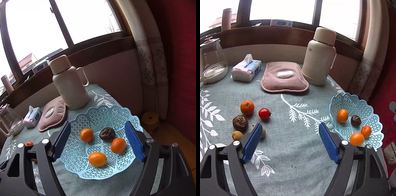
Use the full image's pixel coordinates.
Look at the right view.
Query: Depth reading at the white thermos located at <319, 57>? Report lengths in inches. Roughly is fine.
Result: 13 inches.
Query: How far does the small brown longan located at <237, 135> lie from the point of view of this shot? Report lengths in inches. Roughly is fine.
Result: 6 inches.
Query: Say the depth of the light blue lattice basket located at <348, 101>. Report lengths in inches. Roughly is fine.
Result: 12 inches.
